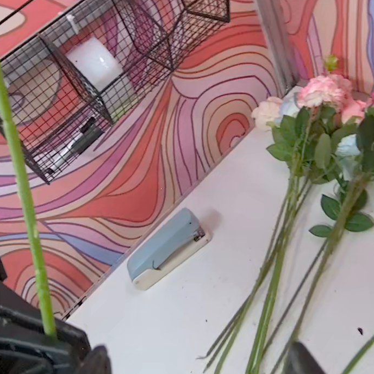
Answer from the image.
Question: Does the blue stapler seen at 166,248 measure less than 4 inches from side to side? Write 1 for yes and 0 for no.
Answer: 1

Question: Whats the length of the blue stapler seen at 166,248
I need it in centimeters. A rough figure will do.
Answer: 14 centimeters

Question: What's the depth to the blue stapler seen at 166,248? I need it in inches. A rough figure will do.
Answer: 24 inches

